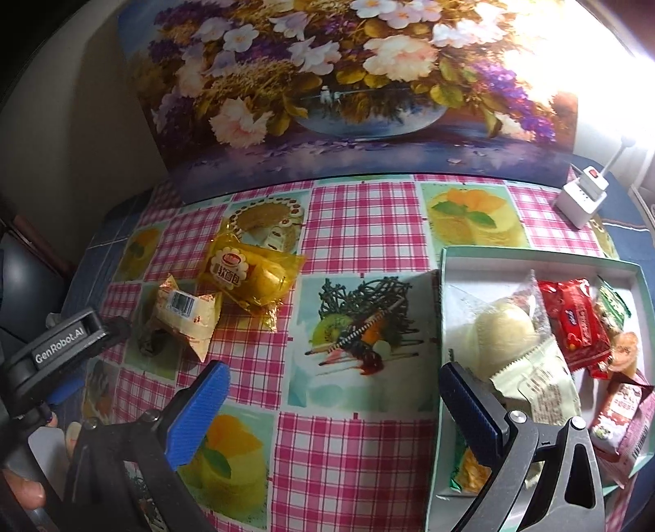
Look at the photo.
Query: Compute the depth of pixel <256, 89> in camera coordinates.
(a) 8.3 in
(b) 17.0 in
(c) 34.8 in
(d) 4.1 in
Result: a
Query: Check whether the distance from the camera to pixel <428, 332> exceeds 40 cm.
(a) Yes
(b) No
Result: b
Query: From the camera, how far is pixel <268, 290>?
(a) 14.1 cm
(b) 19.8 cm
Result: b
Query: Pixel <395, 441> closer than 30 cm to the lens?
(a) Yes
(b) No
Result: a
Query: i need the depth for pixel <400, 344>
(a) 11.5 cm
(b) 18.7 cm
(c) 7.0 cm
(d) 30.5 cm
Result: b
